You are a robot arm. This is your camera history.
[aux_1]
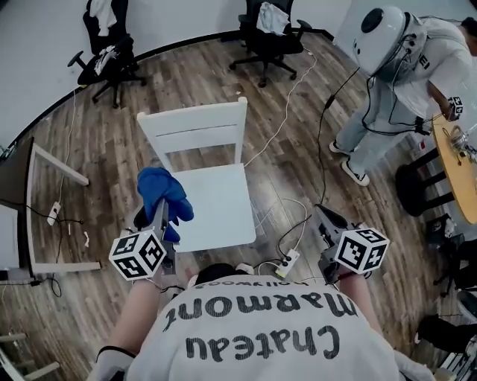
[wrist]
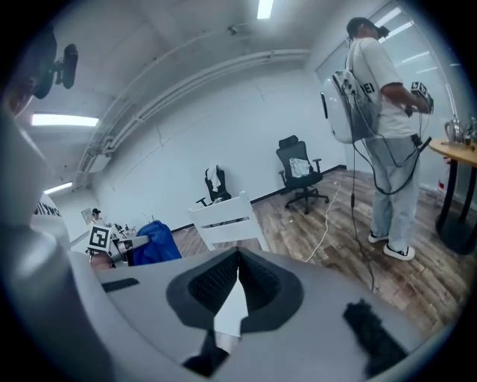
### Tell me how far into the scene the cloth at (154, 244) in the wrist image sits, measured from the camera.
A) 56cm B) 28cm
B

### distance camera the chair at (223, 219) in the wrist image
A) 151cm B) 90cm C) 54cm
C

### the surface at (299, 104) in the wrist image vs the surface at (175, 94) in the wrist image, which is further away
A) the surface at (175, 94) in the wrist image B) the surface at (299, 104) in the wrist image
B

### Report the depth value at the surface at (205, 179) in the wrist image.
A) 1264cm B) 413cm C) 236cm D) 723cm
C

